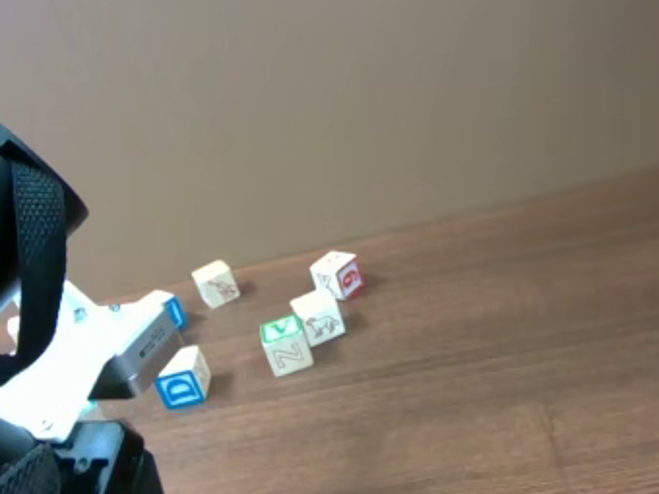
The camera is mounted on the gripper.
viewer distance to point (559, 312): 43 cm
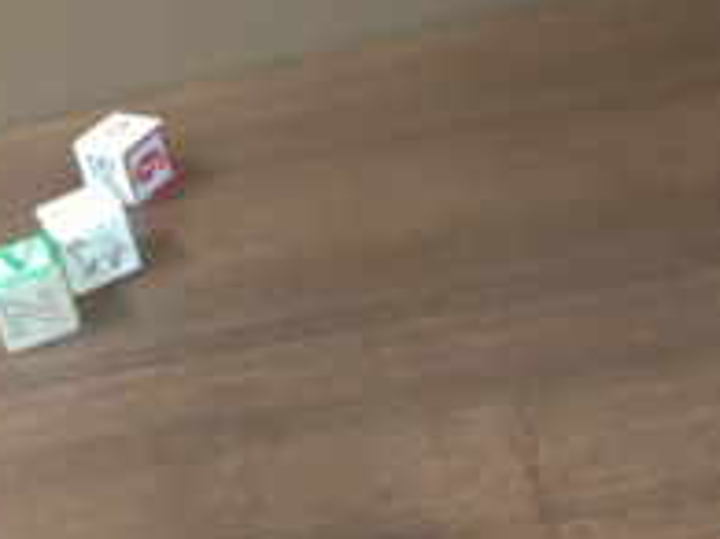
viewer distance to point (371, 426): 38 cm
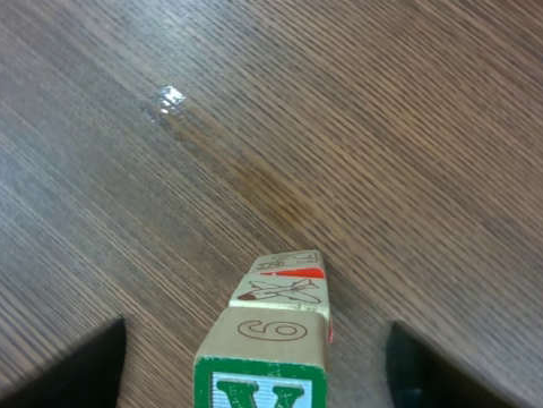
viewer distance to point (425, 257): 16 cm
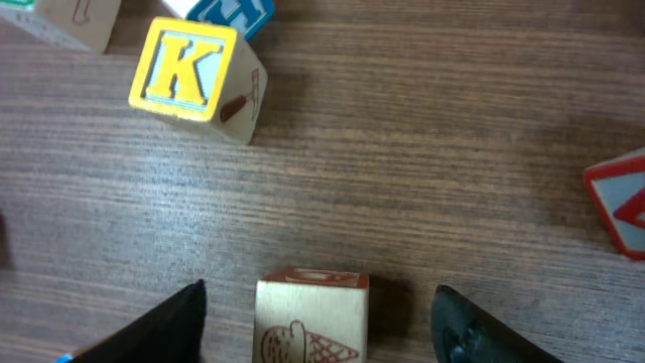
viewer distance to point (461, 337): 8 cm
